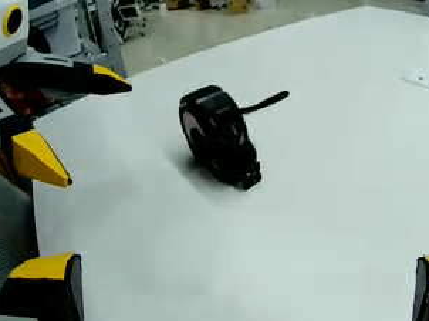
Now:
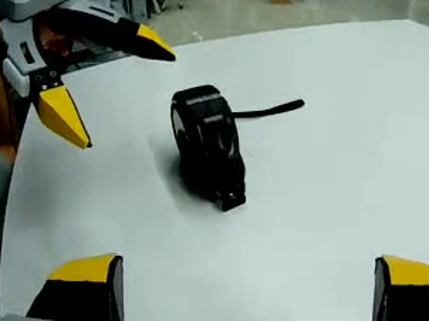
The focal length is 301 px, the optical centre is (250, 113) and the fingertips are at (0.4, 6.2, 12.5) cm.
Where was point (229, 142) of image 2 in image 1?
[239, 129]
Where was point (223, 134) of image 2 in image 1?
[235, 121]
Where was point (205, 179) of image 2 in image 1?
[223, 165]
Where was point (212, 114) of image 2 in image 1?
[222, 106]
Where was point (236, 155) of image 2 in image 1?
[246, 141]
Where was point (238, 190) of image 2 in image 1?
[254, 169]
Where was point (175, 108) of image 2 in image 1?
[185, 110]
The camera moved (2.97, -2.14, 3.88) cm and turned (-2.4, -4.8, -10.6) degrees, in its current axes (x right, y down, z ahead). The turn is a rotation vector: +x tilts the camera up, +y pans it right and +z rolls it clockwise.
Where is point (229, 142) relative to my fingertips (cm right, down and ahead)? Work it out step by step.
In image 1: (239, 129)
Lens distortion: small
Without the rotation = (239, 129) rotated by (2.4, 4.8, 10.6) degrees = (262, 116)
Disparity in x = 262 - 229 = 33 px
Pixels from centre = 262 - 250 = 12 px
Depth = (focal length * move right - pixels from centre * move ahead) / disparity = (301 * 2.97 - 12 * 3.88) / 33 = (893.97 - 46.56) / 33 = 847.41 / 33 = 25.7 cm
Right of the camera = (x - centre x) * depth / focal length = (229 - 250) * 25.7 / 301 = -1.8 cm
Down from the camera = (y - centre y) * depth / focal length = (142 - 113) * 25.7 / 301 = 2.5 cm
From the fingertips = (right, down, depth) - fingertips = (-1.8, 2.5, 25.7) - (0.4, 6.2, 12.5) = (-2.2, -3.7, 13.2) cm
Would the fingertips close on that exact spot? no
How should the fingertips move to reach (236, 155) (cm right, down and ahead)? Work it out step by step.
In image 1: (246, 141)
Lens distortion: small
Without the rotation = (246, 141) rotated by (2.4, 4.8, 10.6) degrees = (267, 130)
Disparity in x = 267 - 236 = 31 px
Pixels from centre = 267 - 250 = 17 px
Depth = (focal length * move right - pixels from centre * move ahead) / disparity = (301 * 2.97 - 17 * 3.88) / 31 = (893.97 - 65.96) / 31 = 828.01 / 31 = 26.7 cm
Right of the camera = (x - centre x) * depth / focal length = (236 - 250) * 26.7 / 301 = -1.2 cm
Down from the camera = (y - centre y) * depth / focal length = (155 - 113) * 26.7 / 301 = 3.7 cm
From the fingertips = (right, down, depth) - fingertips = (-1.2, 3.7, 26.7) - (0.4, 6.2, 12.5) = (-1.6, -2.5, 14.2) cm
Would the fingertips close on that exact spot? no
